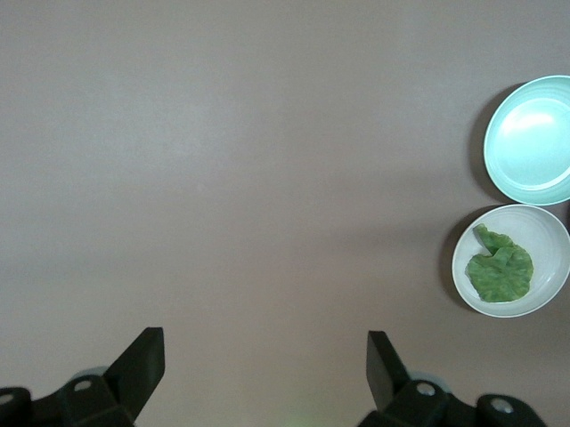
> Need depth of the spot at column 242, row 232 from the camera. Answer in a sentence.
The range from the camera to the spot at column 242, row 232 is 591 millimeters.
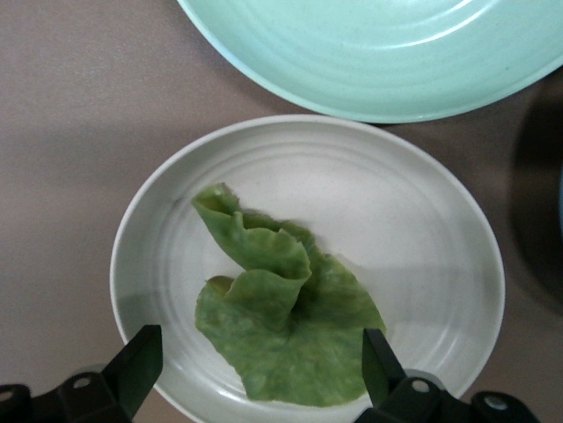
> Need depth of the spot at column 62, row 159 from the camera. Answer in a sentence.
The range from the camera to the spot at column 62, row 159 is 185 millimeters.
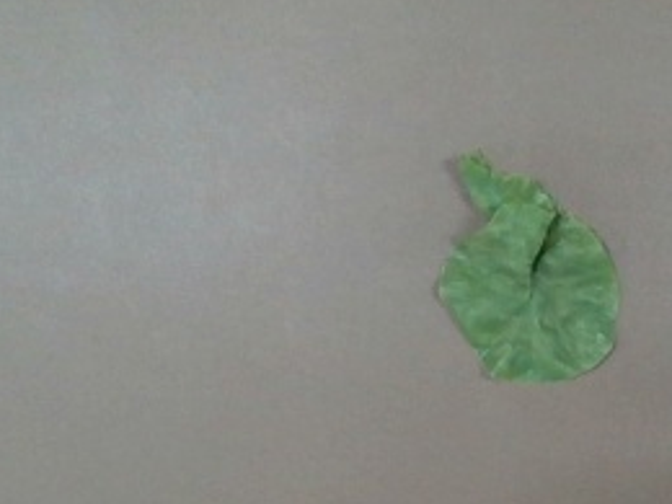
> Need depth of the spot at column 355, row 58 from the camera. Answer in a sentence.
The range from the camera to the spot at column 355, row 58 is 632 millimeters.
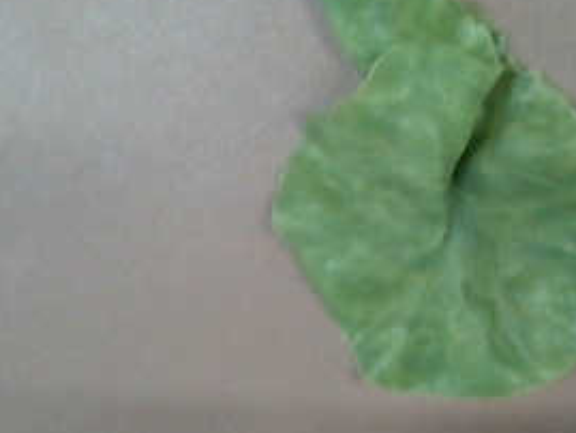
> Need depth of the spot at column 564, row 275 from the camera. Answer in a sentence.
The range from the camera to the spot at column 564, row 275 is 258 millimeters.
